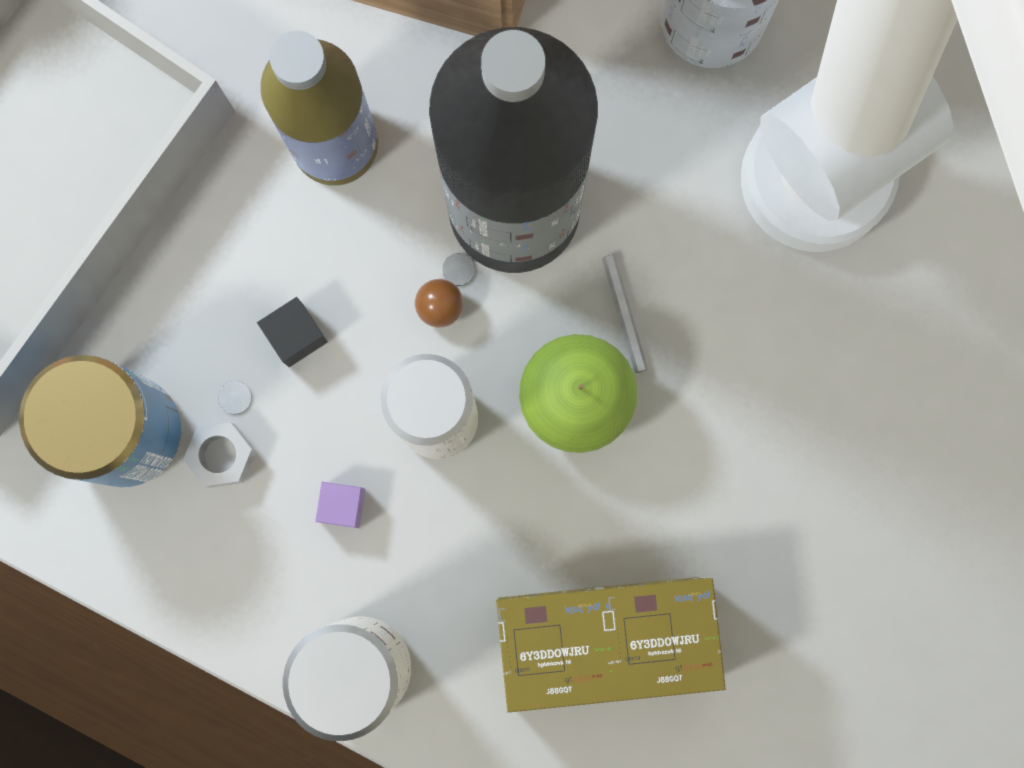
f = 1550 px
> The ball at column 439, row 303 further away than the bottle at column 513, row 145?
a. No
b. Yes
b. Yes
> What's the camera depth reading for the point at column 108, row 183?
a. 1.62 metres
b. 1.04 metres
b. 1.04 metres
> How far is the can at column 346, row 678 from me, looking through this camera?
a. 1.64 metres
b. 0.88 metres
b. 0.88 metres
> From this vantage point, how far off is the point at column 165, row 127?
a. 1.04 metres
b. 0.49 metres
a. 1.04 metres
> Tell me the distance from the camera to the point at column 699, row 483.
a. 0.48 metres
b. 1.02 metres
b. 1.02 metres
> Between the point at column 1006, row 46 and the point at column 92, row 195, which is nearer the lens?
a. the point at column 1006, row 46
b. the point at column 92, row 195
a. the point at column 1006, row 46
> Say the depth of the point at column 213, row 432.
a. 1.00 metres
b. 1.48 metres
a. 1.00 metres
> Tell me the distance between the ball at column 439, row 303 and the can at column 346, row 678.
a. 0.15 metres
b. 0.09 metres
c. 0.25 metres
c. 0.25 metres
